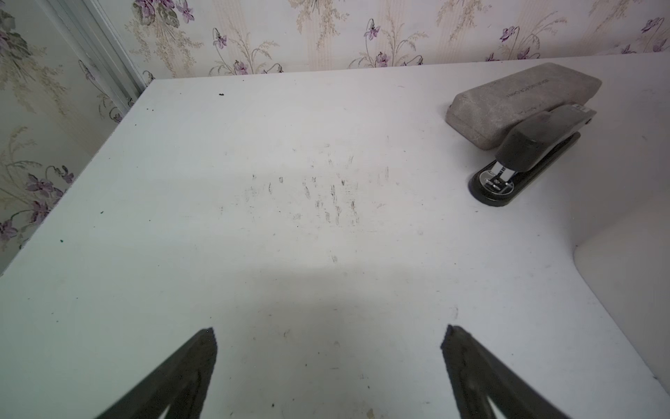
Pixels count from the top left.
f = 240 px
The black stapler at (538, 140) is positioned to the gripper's right.
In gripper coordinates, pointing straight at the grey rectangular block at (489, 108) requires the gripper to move up.
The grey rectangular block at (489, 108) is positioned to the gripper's right.
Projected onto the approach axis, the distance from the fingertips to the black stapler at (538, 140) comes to 11.2 cm.
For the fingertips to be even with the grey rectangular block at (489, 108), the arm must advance 19.6 cm.
